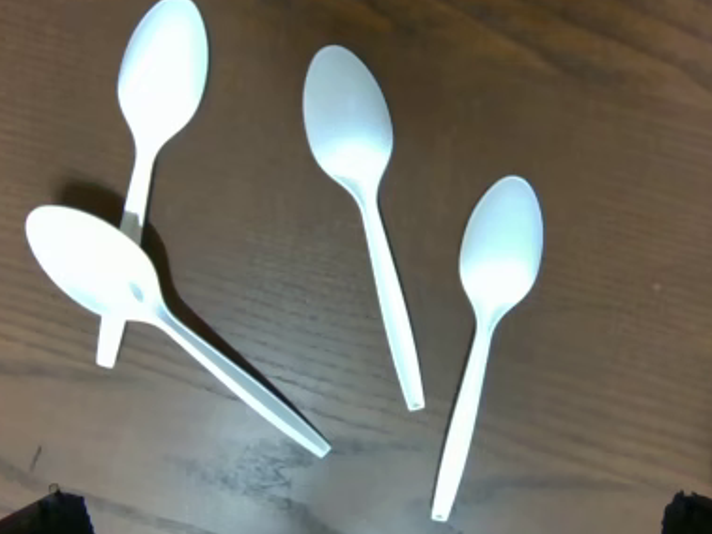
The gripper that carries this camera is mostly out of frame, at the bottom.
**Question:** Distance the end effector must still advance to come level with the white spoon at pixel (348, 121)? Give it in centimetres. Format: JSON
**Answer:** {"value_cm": 20.4}

